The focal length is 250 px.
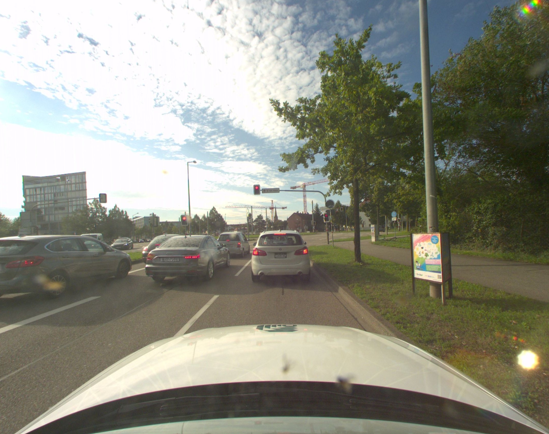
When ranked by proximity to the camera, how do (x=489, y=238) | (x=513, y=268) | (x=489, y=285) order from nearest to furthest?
(x=489, y=285)
(x=513, y=268)
(x=489, y=238)

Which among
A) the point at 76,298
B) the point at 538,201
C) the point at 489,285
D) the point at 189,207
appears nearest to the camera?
the point at 489,285

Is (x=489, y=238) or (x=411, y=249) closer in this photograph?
(x=411, y=249)

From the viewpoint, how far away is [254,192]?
80.3 ft

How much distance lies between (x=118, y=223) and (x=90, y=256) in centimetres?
8211

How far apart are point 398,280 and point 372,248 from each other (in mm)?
10454

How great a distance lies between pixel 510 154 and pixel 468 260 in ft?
12.4

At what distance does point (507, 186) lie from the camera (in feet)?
31.6

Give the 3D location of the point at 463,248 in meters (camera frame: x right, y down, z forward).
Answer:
(8.16, 1.34, 10.71)

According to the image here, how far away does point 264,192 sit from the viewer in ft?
81.8

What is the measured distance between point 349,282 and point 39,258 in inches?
293

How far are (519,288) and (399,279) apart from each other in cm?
223

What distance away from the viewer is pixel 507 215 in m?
8.82

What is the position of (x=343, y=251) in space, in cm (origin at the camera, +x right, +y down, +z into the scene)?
(399, 198, 1438)

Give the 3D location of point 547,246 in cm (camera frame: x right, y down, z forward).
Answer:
(822, 89, 749)

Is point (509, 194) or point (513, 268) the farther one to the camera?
point (509, 194)

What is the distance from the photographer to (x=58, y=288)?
6023 mm

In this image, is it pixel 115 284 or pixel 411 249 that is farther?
pixel 115 284

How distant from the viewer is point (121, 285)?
294 inches

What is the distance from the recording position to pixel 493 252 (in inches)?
359

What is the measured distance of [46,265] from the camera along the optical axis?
19.1 feet

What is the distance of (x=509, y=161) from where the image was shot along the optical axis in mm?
8246

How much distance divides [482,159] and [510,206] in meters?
1.90
